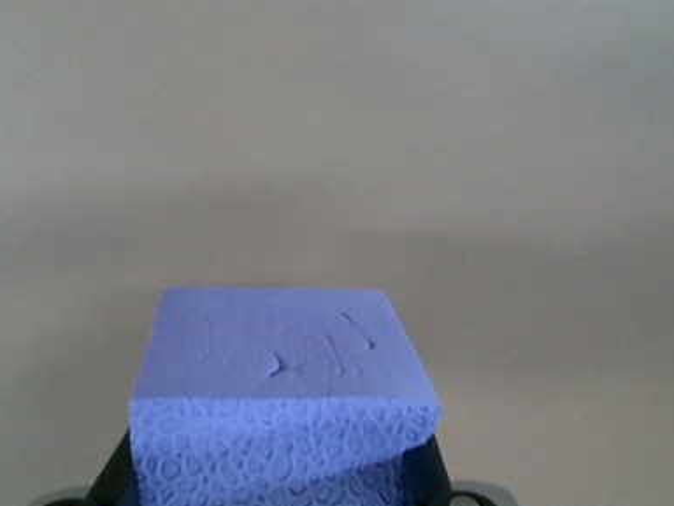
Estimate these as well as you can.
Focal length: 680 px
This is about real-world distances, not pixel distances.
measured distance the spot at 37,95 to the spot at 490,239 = 17.9 cm
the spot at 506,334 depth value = 27.0 cm
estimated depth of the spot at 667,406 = 27.8 cm
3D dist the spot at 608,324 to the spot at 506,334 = 4.0 cm
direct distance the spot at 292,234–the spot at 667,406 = 16.5 cm
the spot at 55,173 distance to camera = 25.3 cm
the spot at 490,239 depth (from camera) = 26.1 cm
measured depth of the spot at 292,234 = 25.9 cm
